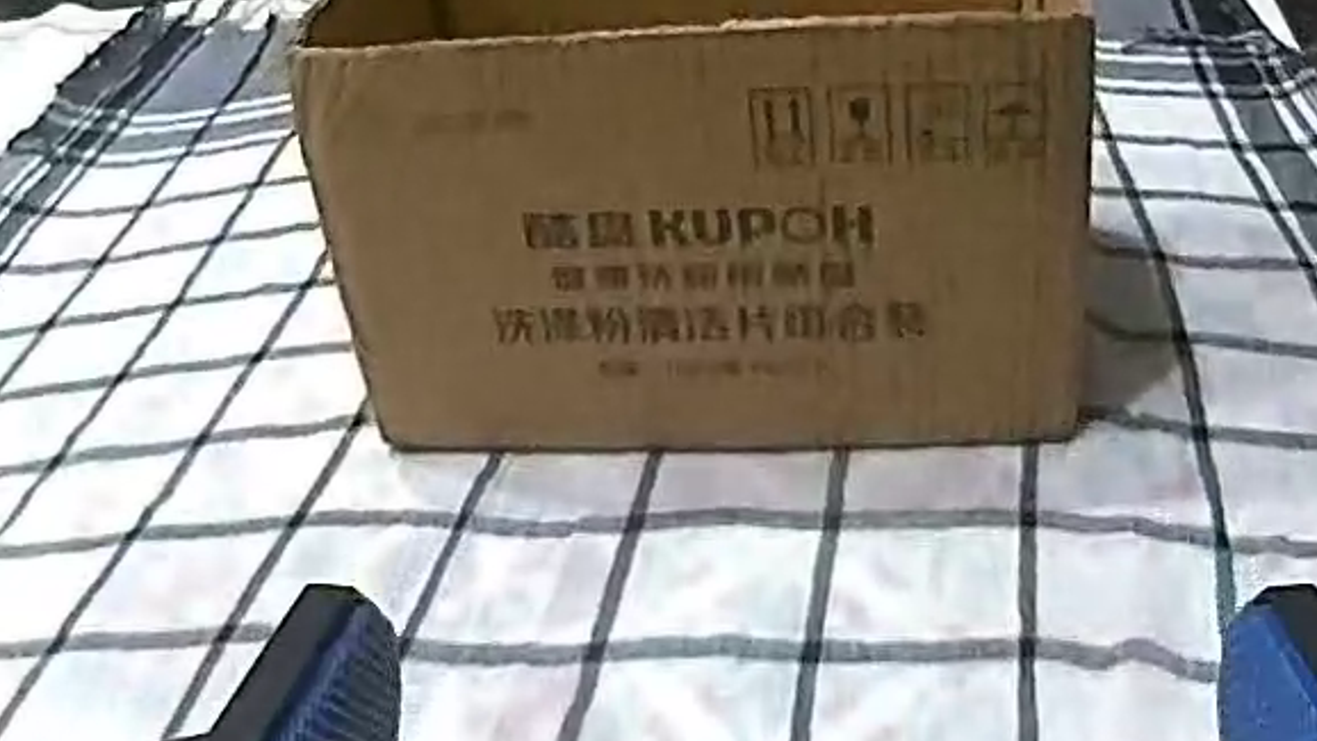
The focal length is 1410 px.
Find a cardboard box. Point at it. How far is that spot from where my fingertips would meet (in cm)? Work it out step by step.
Where the fingertips would meet: pixel (821, 609), depth ≈ 12.9 cm
Cardboard box: pixel (655, 158), depth ≈ 39.5 cm
Ahead = object depth - fingertip depth = 39.5 - 12.9 = 26.6 cm
Right of the fingertips ≈ -4.5 cm
Down from the fingertips ≈ -5.4 cm
Total distance = √(ahead² + right² + down²) = √(26.6² + (-4.5)² + (-5.4)²) = 27.5 cm
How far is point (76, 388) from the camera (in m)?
0.505
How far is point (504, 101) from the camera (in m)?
0.388
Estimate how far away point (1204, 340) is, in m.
0.491
